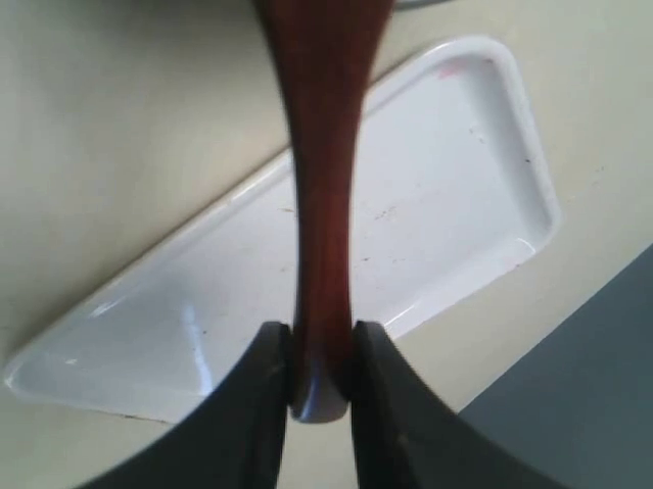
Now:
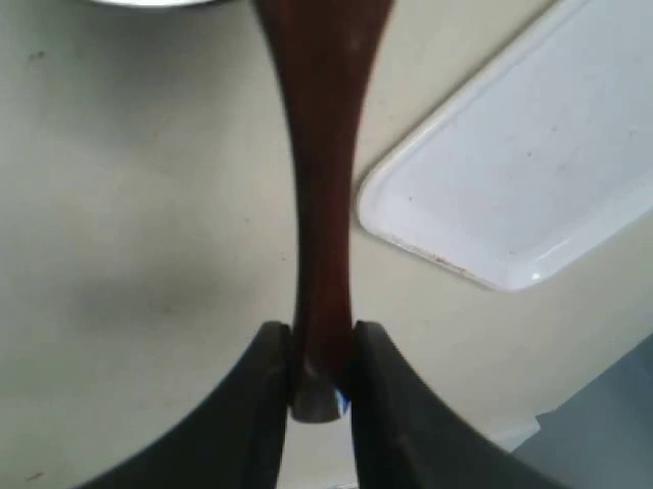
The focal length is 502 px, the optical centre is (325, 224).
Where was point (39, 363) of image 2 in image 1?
out of view
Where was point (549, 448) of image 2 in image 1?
out of view
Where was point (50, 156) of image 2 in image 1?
out of view
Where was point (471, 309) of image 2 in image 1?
hidden
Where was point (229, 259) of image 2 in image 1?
out of view
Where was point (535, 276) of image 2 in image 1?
hidden
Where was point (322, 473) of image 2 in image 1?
out of view
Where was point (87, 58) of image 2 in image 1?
out of view
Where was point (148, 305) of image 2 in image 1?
out of view
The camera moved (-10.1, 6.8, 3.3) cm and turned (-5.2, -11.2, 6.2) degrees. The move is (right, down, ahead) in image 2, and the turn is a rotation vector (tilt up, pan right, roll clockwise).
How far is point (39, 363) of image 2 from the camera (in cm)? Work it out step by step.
In image 1: out of view, so can't triangulate
Depth ≈ 25.3 cm
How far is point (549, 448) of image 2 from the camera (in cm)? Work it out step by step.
In image 1: out of view, so can't triangulate
Depth ≈ 104.0 cm
